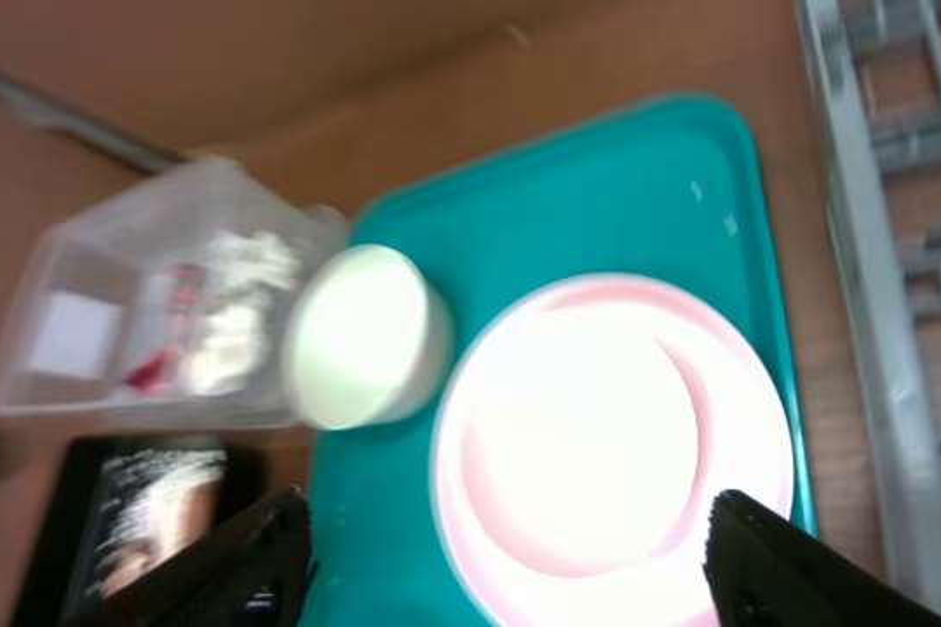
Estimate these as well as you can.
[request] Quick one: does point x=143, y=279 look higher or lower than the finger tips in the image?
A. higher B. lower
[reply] A
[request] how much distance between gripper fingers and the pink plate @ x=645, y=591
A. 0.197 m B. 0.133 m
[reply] A
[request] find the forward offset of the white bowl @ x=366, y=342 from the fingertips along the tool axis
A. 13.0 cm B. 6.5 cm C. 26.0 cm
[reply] C
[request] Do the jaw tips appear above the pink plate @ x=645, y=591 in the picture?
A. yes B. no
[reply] A
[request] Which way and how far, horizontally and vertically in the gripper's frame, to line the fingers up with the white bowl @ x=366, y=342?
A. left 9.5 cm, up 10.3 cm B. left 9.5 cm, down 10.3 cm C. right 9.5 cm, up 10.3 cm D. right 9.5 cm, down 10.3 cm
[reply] B
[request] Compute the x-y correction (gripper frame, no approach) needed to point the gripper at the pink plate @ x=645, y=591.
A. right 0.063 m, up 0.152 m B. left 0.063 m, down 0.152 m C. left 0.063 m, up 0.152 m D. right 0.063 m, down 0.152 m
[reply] D
